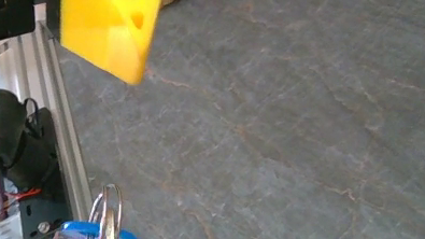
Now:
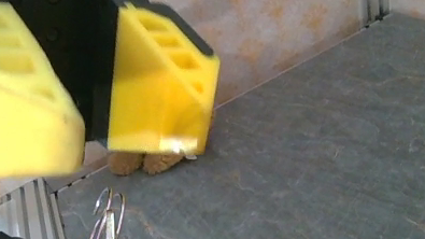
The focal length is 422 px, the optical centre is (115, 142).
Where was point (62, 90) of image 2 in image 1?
moved
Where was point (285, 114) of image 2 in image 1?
out of view
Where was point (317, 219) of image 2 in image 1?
[336, 52]
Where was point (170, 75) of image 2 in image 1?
moved
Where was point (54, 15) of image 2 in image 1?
moved
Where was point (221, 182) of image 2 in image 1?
[230, 15]
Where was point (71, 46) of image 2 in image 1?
moved
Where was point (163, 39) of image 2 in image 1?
moved
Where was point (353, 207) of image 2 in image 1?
[381, 36]
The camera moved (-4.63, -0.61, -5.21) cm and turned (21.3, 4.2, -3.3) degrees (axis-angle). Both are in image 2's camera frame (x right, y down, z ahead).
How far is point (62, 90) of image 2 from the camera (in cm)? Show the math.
Match in image 1: it moved, so can't triangulate
Estimated depth: about 10.9 cm
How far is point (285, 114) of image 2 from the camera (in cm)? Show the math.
Match in image 1: out of view, so can't triangulate
Estimated depth: about 67.4 cm
